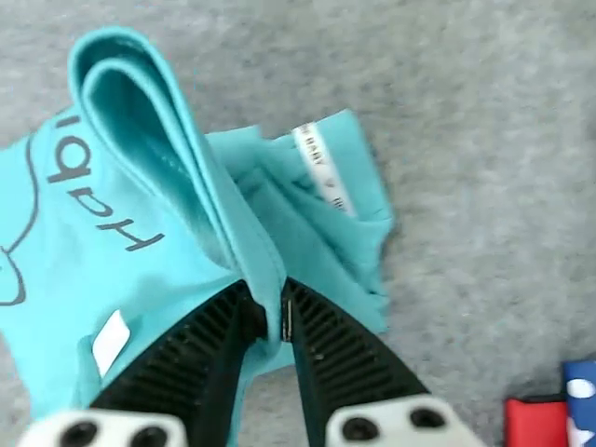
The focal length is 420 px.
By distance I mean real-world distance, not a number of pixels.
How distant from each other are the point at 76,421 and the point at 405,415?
0.186 feet

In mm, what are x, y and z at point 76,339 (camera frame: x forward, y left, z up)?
(186, 92, -53)

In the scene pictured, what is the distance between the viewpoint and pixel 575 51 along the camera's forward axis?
0.240 m

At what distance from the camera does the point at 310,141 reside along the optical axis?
0.216 metres

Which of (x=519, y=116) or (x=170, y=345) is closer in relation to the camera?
(x=170, y=345)

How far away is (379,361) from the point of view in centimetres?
9.0

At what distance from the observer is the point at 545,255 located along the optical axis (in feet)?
0.778

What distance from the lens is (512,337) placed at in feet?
0.772

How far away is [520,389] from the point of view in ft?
0.775

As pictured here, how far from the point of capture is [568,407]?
0.229 m

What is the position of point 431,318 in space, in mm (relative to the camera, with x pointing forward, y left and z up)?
(229, -78, -54)

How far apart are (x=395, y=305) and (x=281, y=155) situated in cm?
10.0

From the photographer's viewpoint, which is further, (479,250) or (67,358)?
(479,250)

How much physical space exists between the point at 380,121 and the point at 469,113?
0.050 m

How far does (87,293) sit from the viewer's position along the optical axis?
18.5cm

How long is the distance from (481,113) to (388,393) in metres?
0.193

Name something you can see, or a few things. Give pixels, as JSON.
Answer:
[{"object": "teal shirt", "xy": [141, 140]}]

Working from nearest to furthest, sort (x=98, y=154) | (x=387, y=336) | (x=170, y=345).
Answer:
1. (x=170, y=345)
2. (x=98, y=154)
3. (x=387, y=336)
